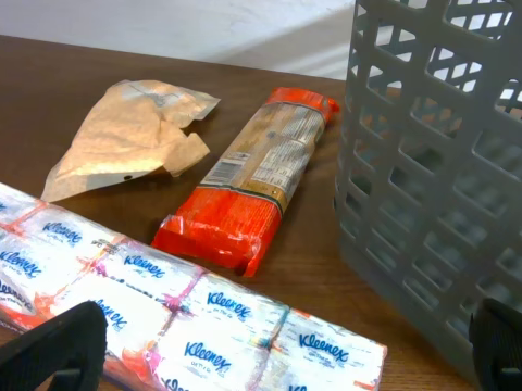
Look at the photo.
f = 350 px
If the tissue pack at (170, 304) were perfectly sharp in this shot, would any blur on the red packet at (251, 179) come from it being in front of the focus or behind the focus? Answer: behind the focus
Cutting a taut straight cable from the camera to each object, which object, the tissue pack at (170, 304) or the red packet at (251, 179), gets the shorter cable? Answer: the tissue pack
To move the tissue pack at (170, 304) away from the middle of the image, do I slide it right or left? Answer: left
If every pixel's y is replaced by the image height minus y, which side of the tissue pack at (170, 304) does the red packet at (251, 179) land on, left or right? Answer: right
